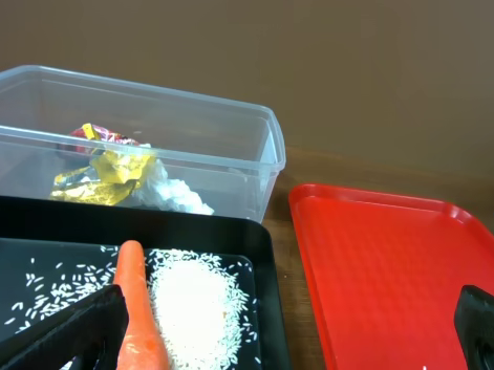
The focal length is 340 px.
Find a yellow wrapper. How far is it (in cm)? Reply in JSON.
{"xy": [94, 192], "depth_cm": 32.8}
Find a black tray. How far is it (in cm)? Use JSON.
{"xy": [15, 230], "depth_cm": 30.2}
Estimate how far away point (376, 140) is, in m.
0.656
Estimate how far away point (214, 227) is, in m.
0.338
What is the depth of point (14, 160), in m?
0.298
